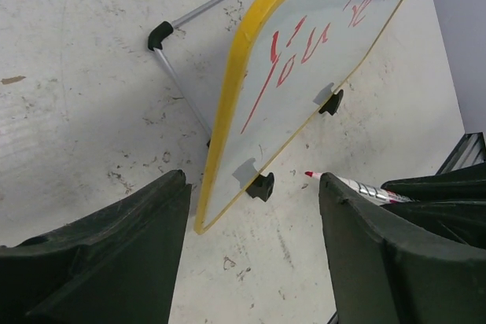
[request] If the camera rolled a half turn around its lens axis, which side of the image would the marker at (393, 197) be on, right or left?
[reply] left
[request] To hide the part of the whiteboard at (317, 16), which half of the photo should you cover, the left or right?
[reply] right
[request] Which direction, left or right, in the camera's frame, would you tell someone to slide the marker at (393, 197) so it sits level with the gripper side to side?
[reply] left
